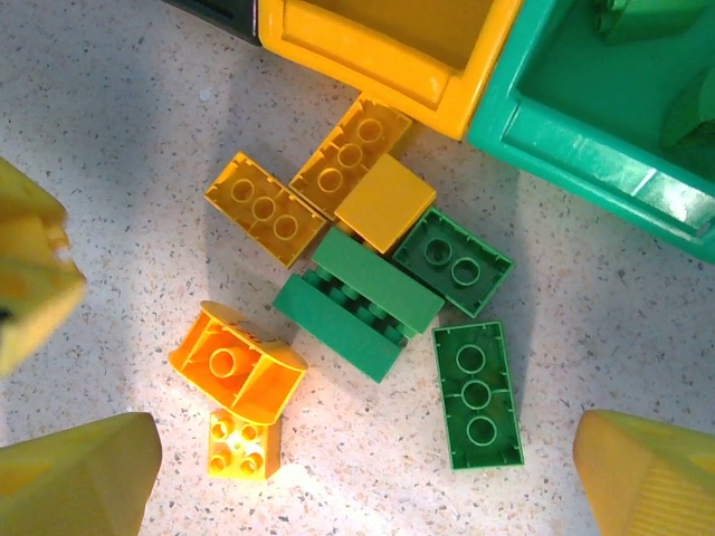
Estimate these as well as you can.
will need to grip the green brick @ <483, 427>, how wide is it
(A) 1.9 cm
(B) 3.1 cm
B

How much jaw opening does the yellow brick @ <391, 198> require?
(A) 3.8 cm
(B) 0.4 cm
(C) 1.8 cm
(D) 0.8 cm
A

How long does the green brick @ <483, 427> measure from end to end?
(A) 1.8 cm
(B) 0.9 cm
(C) 3.3 cm
(D) 6.3 cm
D

